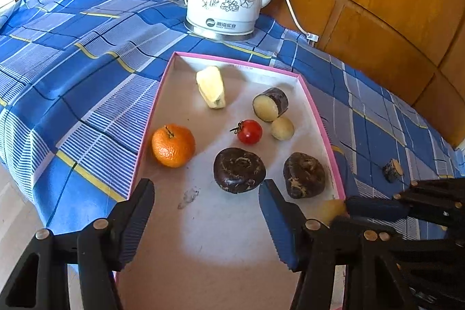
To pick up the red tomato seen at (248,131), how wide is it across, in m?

Maybe 0.027 m.

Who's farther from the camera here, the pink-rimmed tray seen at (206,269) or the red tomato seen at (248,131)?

It's the red tomato.

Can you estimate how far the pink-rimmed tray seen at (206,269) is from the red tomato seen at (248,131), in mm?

Looks like 133 mm.

